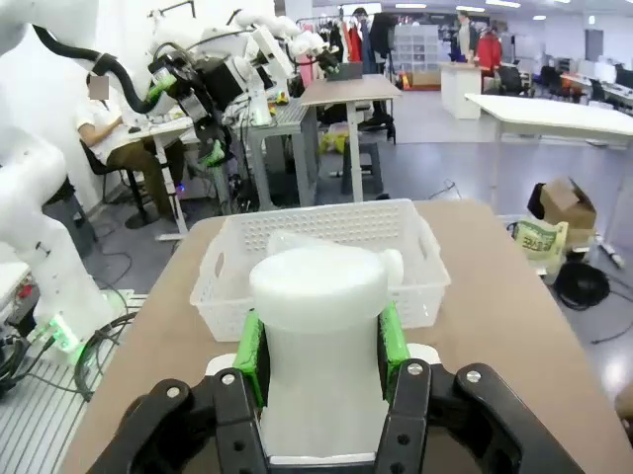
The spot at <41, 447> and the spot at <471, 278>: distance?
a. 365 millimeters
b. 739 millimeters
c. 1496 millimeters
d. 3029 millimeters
b
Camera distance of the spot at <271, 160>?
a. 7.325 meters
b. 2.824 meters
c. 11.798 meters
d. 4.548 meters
b
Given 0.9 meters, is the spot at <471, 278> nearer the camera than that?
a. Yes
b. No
a
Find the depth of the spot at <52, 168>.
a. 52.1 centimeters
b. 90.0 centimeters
a
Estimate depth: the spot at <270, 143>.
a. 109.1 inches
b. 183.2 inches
a
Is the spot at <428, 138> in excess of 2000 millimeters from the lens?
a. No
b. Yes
b
